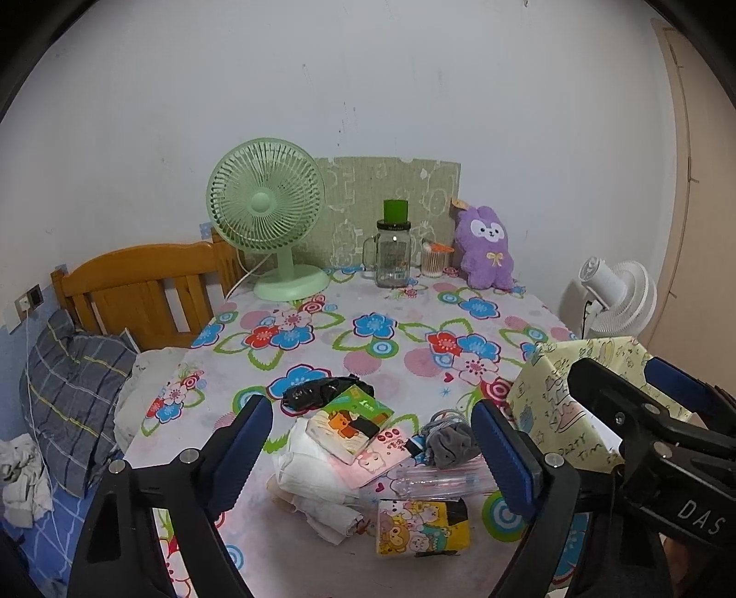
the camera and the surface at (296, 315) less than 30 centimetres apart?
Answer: no
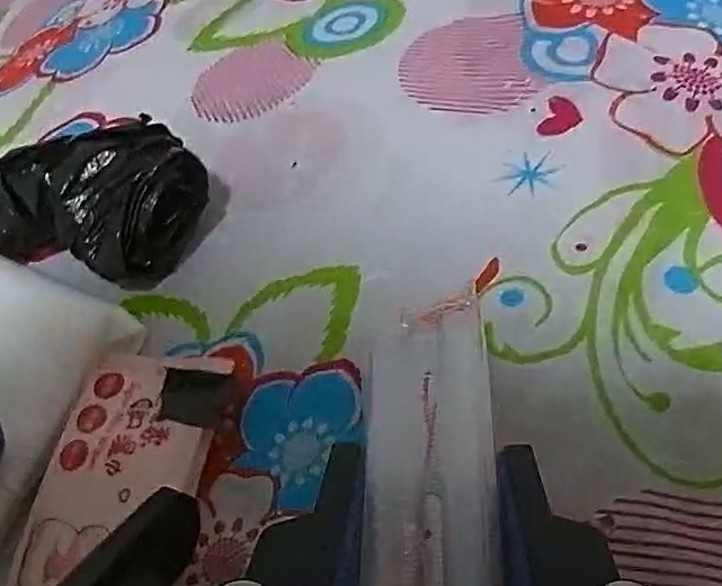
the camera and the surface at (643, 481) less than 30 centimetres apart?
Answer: yes
